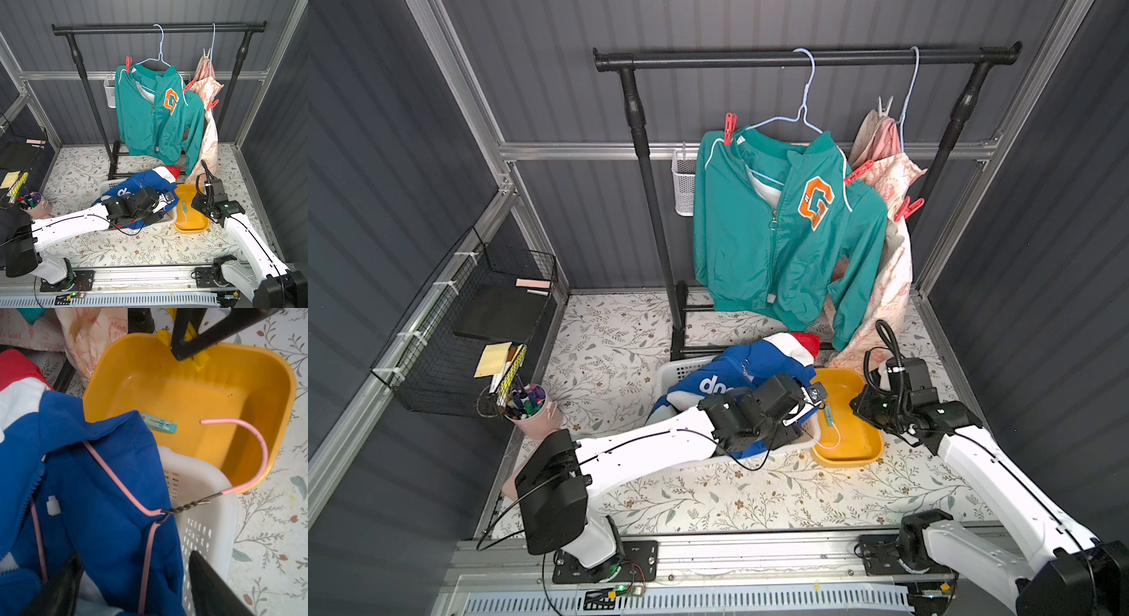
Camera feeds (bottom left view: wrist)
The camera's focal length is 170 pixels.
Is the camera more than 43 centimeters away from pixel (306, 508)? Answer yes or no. No.
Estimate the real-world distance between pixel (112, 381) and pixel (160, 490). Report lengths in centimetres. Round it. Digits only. 21
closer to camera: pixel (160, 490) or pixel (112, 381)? pixel (160, 490)
